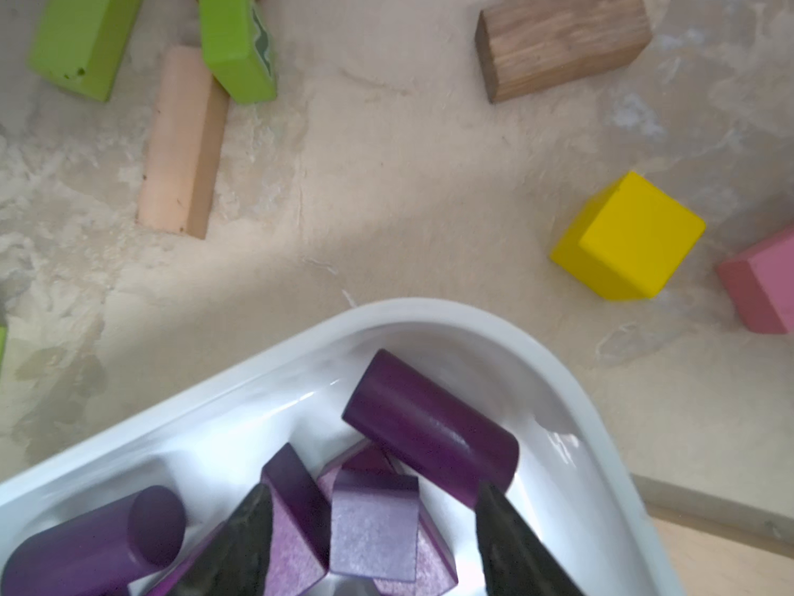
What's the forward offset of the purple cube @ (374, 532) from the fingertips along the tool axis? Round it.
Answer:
approx. 2 cm
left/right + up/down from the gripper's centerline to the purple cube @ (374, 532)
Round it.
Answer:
0 cm left / 4 cm down
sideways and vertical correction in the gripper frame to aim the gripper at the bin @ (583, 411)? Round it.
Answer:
5 cm right / 3 cm up
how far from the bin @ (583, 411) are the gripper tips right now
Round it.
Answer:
approx. 6 cm
